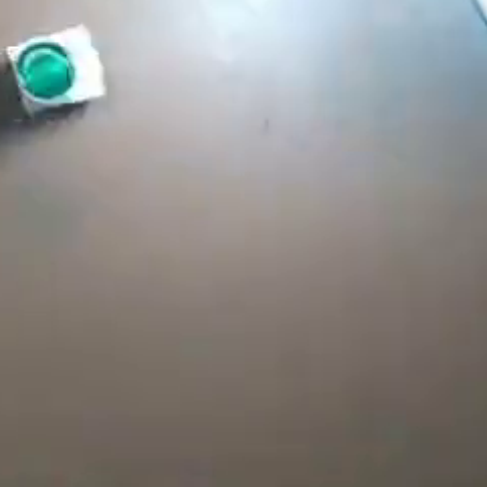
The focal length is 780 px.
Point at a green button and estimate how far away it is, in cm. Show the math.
Pixel: (47, 73)
Endpoints: (32, 45), (58, 96)
Size in the image = sqrt((58 - 32)^2 + (96 - 45)^2) = 57 px
True size ≈ 2.3 cm
Distance = focal length * true size / size in the image = 780 * 2.3 / 57 = 31.5 cm
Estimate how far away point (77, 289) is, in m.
0.424
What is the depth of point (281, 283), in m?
0.429
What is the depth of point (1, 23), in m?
0.385
